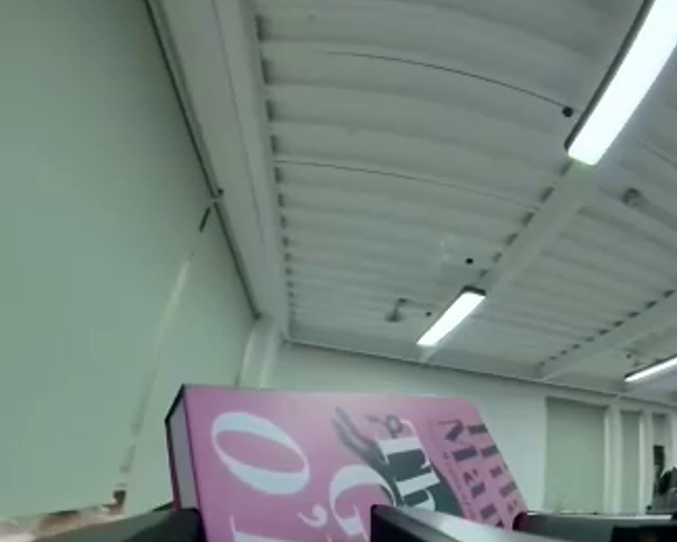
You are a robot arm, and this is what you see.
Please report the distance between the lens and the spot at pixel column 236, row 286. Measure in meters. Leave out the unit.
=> 2.6
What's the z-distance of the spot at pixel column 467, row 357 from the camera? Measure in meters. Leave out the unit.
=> 4.3
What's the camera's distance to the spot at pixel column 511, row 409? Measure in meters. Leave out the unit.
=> 4.2
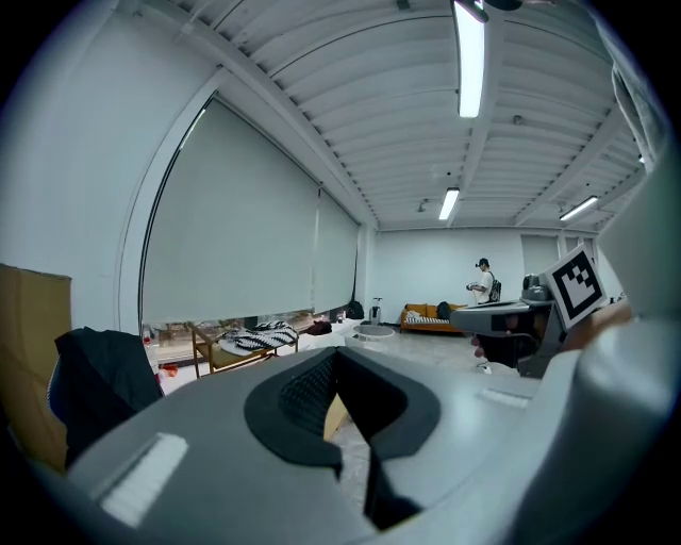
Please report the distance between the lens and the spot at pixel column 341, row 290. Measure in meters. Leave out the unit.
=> 3.0
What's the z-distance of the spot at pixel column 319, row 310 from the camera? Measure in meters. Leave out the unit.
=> 2.3
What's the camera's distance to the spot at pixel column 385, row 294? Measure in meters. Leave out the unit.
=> 4.3
